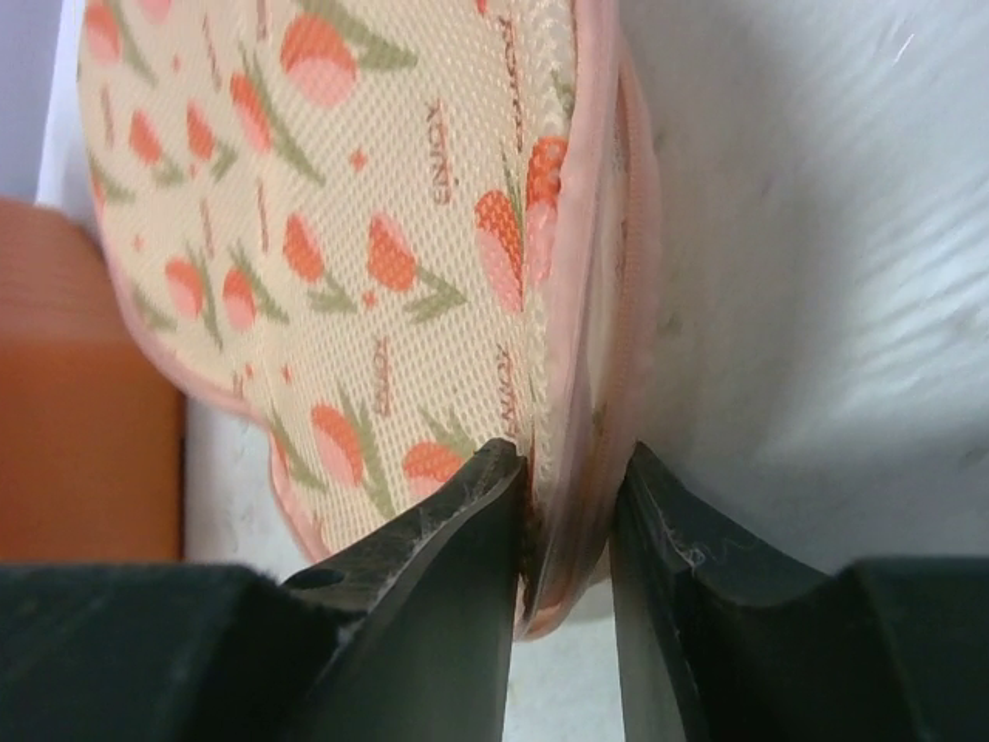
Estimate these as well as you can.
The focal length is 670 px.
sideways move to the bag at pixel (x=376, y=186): 1.9 in left
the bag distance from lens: 6.8 in
